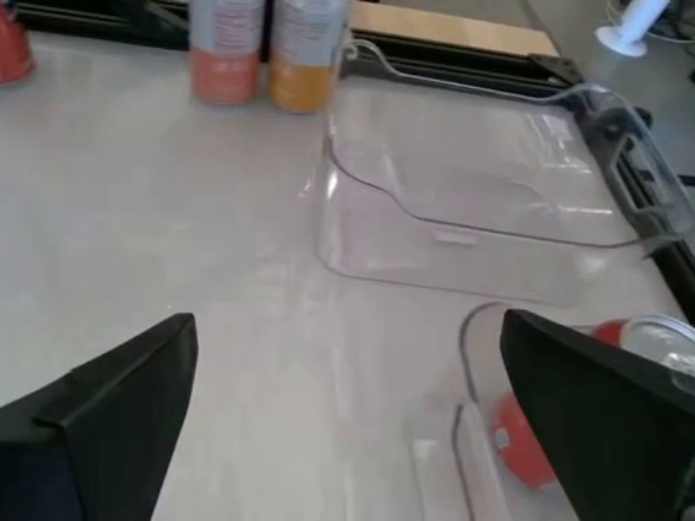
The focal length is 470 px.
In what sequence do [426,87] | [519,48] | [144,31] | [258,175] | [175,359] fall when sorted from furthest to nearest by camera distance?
[519,48]
[426,87]
[144,31]
[258,175]
[175,359]

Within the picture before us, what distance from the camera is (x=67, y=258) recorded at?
324 mm

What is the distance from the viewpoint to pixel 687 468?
0.07 metres

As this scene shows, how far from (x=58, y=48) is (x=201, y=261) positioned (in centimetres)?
30.9

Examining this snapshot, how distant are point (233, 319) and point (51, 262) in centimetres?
13.8

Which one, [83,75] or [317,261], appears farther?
[83,75]

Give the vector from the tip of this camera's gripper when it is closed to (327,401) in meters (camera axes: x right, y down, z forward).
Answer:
(-0.014, 0.075, 0.201)

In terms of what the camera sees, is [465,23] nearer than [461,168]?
No

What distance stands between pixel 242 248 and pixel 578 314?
0.28m

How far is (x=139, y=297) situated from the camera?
0.32 m

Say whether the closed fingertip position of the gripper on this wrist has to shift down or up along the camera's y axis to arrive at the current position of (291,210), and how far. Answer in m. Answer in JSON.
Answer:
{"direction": "up", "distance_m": 0.061}

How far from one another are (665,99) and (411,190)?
276.4cm

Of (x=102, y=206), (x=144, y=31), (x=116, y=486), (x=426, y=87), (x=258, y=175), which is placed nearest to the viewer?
(x=116, y=486)

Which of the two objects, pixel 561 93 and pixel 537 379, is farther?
pixel 561 93

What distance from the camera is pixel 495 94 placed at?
58.1 cm

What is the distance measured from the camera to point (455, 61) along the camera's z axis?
1.969 ft

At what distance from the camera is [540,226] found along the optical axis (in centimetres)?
46.5

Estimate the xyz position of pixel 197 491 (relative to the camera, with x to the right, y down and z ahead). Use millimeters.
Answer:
(-85, 131, 261)

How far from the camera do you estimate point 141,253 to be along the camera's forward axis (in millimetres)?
341

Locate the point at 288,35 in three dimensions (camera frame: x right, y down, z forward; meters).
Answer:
(-0.053, -0.202, 0.418)

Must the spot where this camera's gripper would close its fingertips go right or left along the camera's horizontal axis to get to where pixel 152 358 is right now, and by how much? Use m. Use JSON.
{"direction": "left", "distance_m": 0.035}

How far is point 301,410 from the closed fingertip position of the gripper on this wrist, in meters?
0.21

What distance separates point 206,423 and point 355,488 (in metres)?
0.10

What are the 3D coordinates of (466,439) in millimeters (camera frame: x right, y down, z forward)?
(78, 119, 320)

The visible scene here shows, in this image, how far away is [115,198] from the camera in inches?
14.36

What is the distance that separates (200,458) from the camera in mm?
271

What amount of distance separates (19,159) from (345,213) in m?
0.28
